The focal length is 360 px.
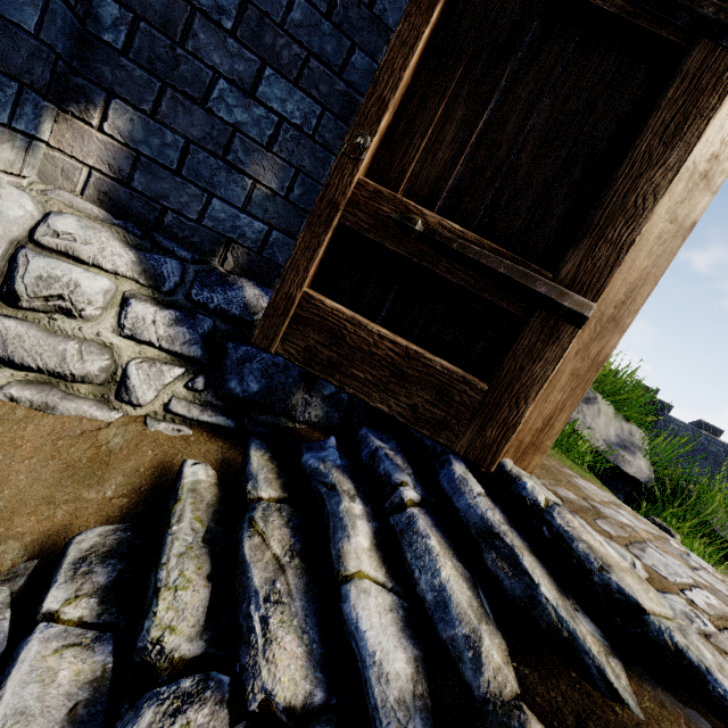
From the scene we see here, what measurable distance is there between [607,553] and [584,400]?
12.6ft

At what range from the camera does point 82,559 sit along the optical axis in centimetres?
132

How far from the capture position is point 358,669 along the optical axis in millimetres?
1143

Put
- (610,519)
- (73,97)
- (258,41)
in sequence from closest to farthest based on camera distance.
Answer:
(73,97) < (258,41) < (610,519)

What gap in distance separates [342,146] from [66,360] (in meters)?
1.55

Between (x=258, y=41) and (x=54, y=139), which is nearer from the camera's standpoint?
(x=54, y=139)

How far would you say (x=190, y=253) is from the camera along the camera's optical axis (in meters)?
2.14

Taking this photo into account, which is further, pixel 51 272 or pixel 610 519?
pixel 610 519

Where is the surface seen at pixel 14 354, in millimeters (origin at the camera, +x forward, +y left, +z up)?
(1533, 1473, 41)

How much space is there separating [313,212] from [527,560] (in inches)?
69.7

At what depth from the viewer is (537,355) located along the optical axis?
1647 millimetres

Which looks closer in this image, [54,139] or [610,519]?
[54,139]

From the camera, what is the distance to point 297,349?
70.1 inches

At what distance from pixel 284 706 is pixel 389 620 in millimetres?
397

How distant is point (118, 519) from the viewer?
5.12 ft

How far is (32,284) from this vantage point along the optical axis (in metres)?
1.56

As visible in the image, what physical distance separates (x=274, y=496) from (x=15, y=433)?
113 centimetres

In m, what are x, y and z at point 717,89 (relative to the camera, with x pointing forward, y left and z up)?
(1.44, -1.40, 1.09)

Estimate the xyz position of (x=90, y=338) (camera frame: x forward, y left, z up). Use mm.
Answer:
(1689, 1270, 119)

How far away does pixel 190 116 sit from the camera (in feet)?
6.40

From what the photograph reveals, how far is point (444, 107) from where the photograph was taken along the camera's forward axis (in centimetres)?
168

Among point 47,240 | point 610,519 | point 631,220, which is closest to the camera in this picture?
point 631,220

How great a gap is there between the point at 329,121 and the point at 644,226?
5.78 ft
